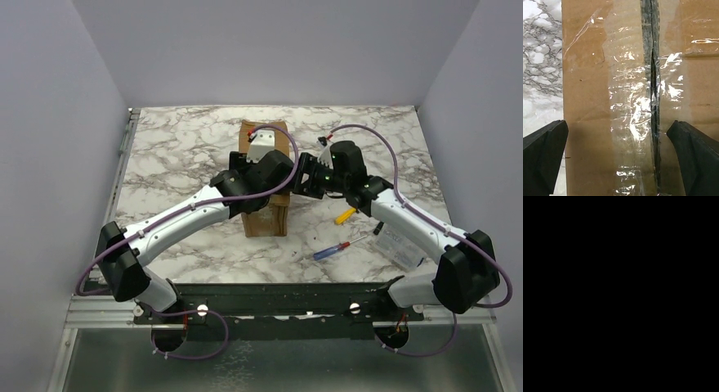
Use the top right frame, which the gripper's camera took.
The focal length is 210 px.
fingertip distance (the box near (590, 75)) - 45 millimetres
